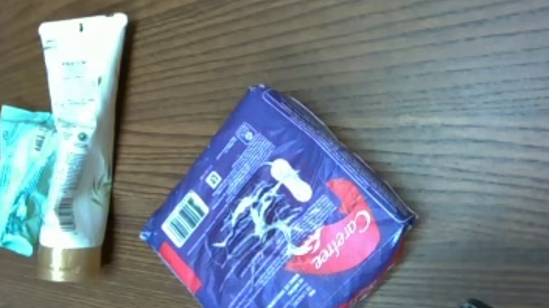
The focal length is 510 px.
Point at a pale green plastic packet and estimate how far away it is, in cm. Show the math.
Location: (11, 215)
Edges: (1, 246), (36, 112)
Size in the image = √((36 − 1)² + (246 − 112)²) = 138 px
True size ≈ 11.7 cm
Distance from the camera = focal length × true size / size in the image = 510 × 11.7 / 138 = 43.2 cm
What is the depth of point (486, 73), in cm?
29.1
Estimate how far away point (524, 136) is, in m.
0.280
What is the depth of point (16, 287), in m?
0.464
